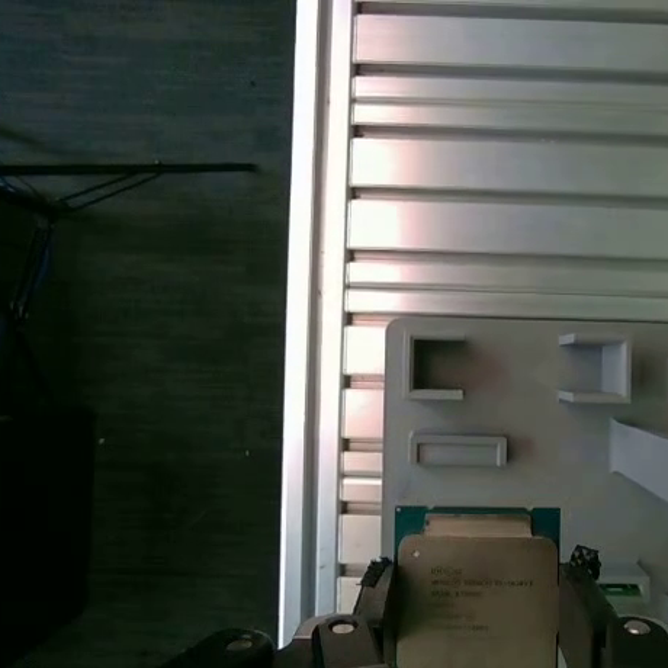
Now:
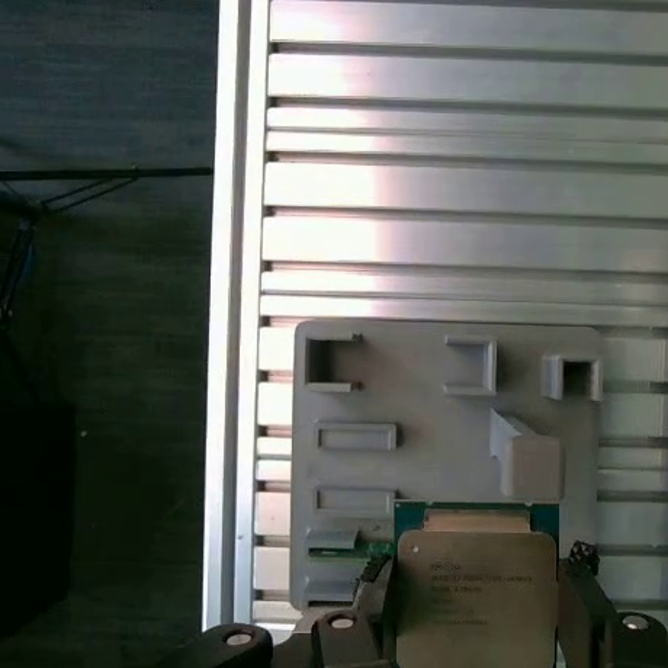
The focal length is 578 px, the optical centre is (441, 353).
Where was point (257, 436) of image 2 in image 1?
[341, 450]
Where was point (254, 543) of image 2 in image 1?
[338, 573]
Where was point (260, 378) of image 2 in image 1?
[344, 384]
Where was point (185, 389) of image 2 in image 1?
[207, 394]
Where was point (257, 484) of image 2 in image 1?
[341, 505]
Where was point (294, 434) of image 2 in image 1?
[385, 449]
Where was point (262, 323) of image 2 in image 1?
[346, 321]
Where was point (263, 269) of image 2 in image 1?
[347, 261]
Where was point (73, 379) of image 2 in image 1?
[91, 384]
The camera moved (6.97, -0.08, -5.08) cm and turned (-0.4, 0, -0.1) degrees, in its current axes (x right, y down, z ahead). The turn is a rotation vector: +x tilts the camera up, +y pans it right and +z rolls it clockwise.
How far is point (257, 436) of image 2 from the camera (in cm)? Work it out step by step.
In image 1: (341, 450)
Lens distortion: small
Corrected for the turn = (341, 450) rotated by (0.4, 0, 0.1) degrees = (341, 446)
Disparity in x = 341 - 257 = 84 px
Pixels from centre = 341 - 441 = -100 px
Depth = (focal length * move right - pixels from centre * move ahead) / disparity = (578 * 6.97 - (-100) * (-5.08)) / 84 = (4028.66 - 508) / 84 = 3520.66 / 84 = 41.9 cm
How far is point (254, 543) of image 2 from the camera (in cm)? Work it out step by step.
In image 1: (338, 573)
Lens distortion: small
Corrected for the turn = (338, 573) rotated by (0.4, 0, 0.1) degrees = (338, 568)
Disparity in x = 338 - 254 = 84 px
Pixels from centre = 338 - 441 = -103 px
Depth = (focal length * move right - pixels from centre * move ahead) / disparity = (578 * 6.97 - (-103) * (-5.08)) / 84 = (4028.66 - 523.24) / 84 = 3505.42 / 84 = 41.7 cm
